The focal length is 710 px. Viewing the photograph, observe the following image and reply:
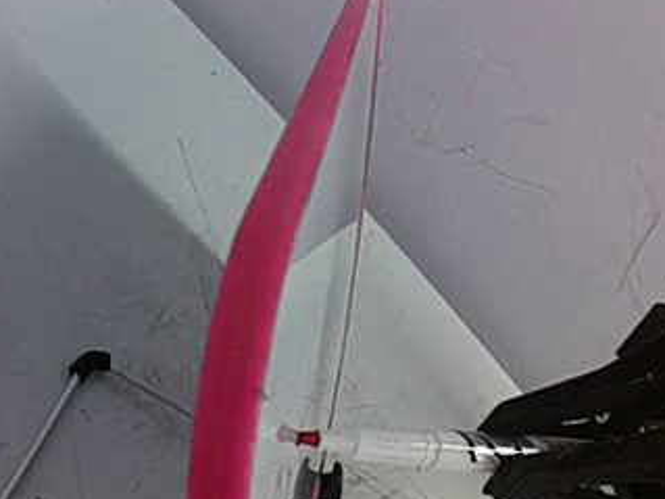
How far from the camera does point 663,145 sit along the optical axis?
62.8 centimetres

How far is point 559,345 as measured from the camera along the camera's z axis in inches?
28.28

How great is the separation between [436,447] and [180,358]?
0.283m

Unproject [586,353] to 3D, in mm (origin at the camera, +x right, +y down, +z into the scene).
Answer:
(268, 109, 712)

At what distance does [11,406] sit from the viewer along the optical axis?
1.044 ft

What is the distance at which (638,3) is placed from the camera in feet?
1.974

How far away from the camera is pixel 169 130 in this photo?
0.576 m

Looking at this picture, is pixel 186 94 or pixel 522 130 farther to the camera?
pixel 522 130

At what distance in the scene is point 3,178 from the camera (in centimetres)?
40.8

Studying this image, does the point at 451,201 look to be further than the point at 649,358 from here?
Yes

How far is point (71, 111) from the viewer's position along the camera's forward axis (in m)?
0.500

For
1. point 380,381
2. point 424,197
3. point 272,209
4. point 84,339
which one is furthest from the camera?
point 424,197

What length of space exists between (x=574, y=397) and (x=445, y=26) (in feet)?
1.841

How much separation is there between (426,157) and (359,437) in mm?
585

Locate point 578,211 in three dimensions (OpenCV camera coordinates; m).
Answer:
(0.244, -0.035, 0.677)

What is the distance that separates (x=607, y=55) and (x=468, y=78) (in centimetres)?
14.1

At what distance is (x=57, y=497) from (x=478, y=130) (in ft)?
1.743

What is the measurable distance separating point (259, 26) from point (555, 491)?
673mm

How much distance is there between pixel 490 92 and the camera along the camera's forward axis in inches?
26.78

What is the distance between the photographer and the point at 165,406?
0.389 meters

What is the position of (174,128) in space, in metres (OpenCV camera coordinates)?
(-0.132, -0.102, 0.579)

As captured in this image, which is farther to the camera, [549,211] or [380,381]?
[549,211]

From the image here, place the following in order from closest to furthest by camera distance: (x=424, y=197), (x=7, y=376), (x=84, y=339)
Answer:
1. (x=7, y=376)
2. (x=84, y=339)
3. (x=424, y=197)
